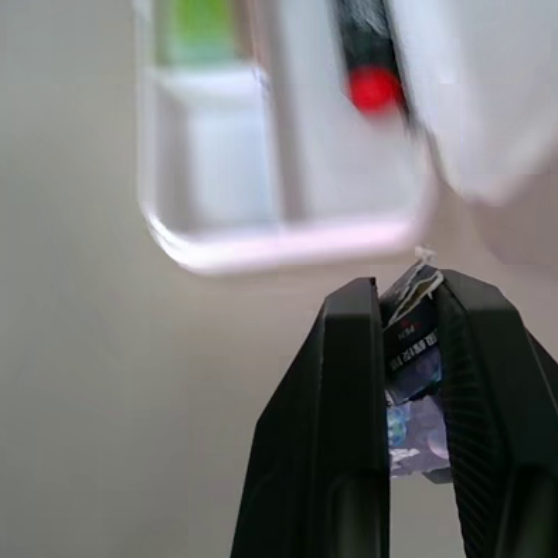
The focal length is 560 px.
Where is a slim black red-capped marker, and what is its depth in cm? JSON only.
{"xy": [361, 19], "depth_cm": 18.6}
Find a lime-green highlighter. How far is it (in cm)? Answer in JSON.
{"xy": [194, 19], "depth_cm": 18.4}
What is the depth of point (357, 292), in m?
0.089
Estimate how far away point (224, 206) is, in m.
0.170
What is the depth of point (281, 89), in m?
0.190
